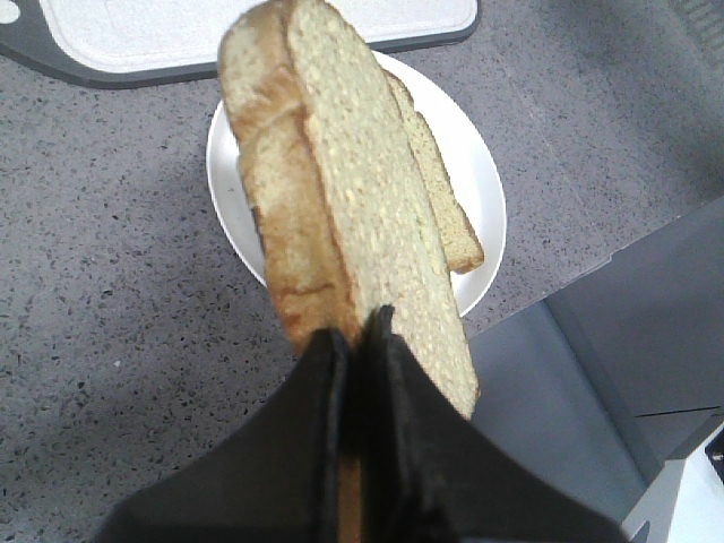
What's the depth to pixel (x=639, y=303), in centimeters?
119.5 cm.

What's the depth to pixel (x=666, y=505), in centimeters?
49.7 cm.

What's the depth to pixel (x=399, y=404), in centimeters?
8.9 cm.

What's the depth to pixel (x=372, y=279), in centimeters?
13.2 cm.

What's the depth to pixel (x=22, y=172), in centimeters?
26.1 cm.

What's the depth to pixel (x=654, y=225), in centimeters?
43.6 cm.

